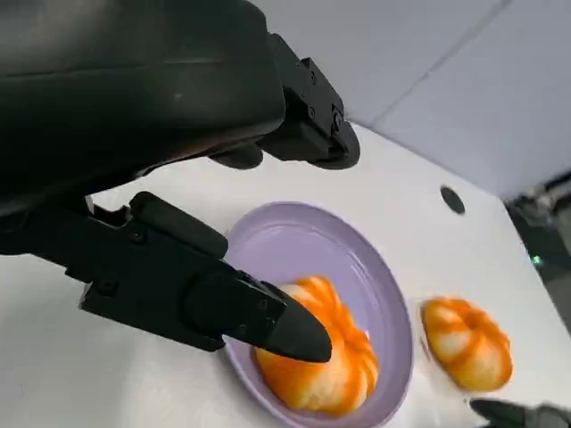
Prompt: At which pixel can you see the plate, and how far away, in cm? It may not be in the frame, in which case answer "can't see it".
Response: [294, 245], 34.7 cm

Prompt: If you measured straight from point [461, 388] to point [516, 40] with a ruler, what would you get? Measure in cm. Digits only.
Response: 42.1

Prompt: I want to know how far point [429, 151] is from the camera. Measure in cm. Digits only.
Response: 60.2

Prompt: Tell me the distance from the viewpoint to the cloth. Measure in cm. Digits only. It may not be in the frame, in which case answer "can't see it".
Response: can't see it

